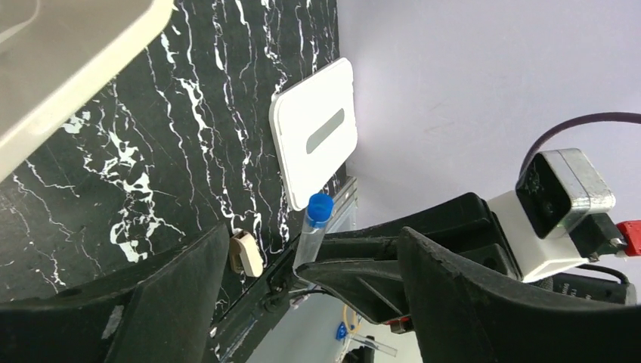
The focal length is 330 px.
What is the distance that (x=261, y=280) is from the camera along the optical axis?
0.56 meters

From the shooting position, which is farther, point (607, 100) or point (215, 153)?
point (607, 100)

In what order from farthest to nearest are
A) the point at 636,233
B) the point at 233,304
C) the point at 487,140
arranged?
the point at 487,140 > the point at 233,304 > the point at 636,233

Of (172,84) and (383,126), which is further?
(383,126)

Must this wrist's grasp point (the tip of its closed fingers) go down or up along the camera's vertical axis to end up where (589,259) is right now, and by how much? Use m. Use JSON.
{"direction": "down", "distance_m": 0.025}

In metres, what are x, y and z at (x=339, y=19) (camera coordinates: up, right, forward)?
(0.333, 0.051, 0.655)

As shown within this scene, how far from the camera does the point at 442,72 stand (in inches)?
25.06

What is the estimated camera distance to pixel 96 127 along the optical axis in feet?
0.94

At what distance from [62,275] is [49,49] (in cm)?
20.1

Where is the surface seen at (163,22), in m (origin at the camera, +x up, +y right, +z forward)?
(0.086, -0.080, 0.172)

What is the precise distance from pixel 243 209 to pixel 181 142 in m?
0.15

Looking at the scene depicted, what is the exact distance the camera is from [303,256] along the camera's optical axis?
0.641 ft

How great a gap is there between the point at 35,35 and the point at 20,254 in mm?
165

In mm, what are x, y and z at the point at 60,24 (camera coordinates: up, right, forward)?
(94, -150, 190)

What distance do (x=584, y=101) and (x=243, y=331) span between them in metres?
0.69

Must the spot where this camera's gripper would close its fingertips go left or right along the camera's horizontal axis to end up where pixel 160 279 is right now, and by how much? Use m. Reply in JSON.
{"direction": "left", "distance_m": 0.035}

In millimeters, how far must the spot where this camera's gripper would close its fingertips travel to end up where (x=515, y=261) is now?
140

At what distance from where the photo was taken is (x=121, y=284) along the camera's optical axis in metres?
0.07

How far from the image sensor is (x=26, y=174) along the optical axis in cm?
24.6

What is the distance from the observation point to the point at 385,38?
0.66 m

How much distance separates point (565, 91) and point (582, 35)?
8.7 centimetres

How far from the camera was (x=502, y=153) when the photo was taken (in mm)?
652

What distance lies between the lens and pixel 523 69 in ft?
1.88

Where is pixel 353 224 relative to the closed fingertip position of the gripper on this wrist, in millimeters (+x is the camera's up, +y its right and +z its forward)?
(-92, 108, 748)

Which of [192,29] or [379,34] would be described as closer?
[192,29]

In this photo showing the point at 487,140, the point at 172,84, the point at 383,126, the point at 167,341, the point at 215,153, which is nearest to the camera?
the point at 167,341

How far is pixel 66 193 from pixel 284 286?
1.336 ft
